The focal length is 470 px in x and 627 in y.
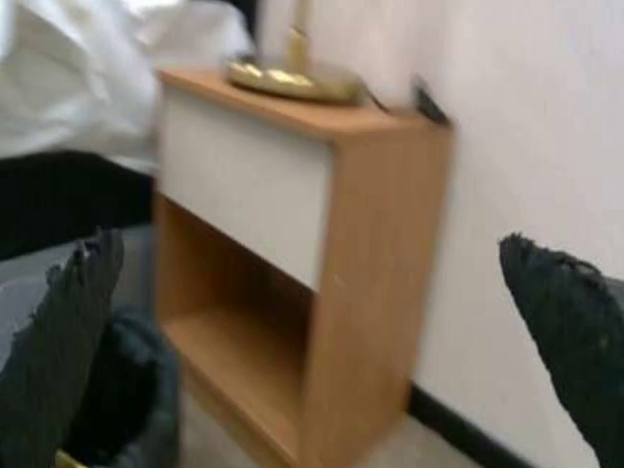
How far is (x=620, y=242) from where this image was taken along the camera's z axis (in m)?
0.678

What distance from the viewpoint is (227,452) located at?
0.777 metres

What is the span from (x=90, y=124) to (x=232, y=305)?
1.405 ft

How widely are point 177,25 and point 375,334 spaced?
0.574 metres

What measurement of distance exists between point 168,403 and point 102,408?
16.0cm

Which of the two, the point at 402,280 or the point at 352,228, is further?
the point at 402,280

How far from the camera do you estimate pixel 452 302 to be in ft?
2.805

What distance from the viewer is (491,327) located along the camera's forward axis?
81.3cm

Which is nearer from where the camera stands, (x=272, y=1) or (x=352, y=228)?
(x=352, y=228)

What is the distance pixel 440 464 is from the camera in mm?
840

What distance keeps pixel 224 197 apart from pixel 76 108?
24.4 centimetres

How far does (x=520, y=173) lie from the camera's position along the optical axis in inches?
29.55

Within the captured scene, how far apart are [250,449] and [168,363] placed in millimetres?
355

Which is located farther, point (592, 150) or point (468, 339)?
point (468, 339)

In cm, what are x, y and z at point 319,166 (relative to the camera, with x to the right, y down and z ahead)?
(0.8, -6.1, 57.9)

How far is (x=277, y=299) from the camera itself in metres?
1.062

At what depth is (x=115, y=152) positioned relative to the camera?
2.728ft

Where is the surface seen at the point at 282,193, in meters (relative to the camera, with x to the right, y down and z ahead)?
(-0.040, -0.040, 0.625)

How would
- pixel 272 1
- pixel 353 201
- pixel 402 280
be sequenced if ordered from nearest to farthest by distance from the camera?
pixel 353 201, pixel 402 280, pixel 272 1

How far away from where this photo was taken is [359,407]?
76.7 cm

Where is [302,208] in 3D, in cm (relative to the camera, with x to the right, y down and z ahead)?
(-1.3, -2.3, 60.4)

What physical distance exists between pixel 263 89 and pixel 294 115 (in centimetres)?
12.0

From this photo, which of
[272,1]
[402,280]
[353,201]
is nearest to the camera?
[353,201]
